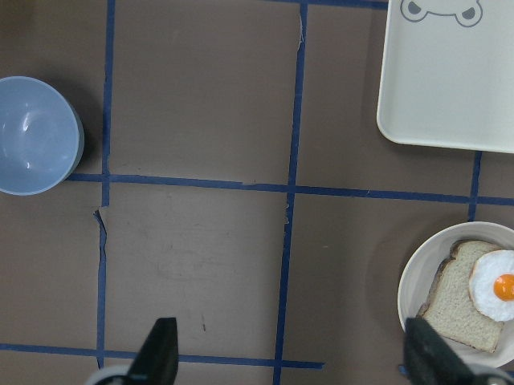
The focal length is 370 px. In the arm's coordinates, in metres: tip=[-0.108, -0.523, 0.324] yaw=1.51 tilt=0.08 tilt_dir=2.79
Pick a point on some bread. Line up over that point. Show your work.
Bread: at (448, 309)
Where the gripper would land: (265, 227)
Gap right in the image: about 0.234 m
Gap up in the image: about -0.109 m
Image right, in the arm's axes = (cos(yaw), sin(yaw)) = (cos(1.51), sin(1.51)) = (0.061, 0.998)
Image up, in the arm's axes = (-sin(yaw), cos(yaw)) = (-0.998, 0.061)
Move = gap right * image right + gap up * image up = 0.234 * (0.061, 0.998) + (-0.109) * (-0.998, 0.061) = (0.123, 0.227) m
Goal = tip + move = (-0.108, -0.523) + (0.123, 0.227) = (0.015, -0.296) m
Distance to move = sqrt(0.123^2 + 0.227^2) = 0.258 m
Lined up before moving (within 0.02 m)? 0.258 >= 0.02, so no
